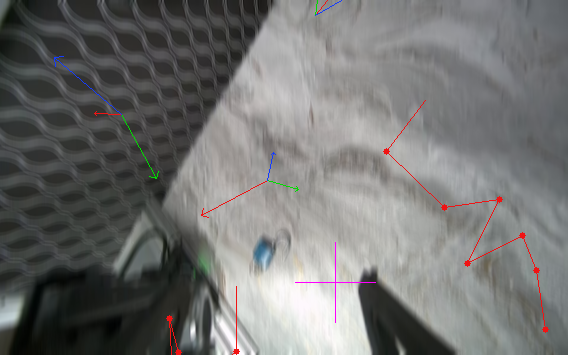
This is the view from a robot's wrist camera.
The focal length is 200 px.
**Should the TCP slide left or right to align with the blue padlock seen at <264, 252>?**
For the blue padlock seen at <264, 252>, it's left.

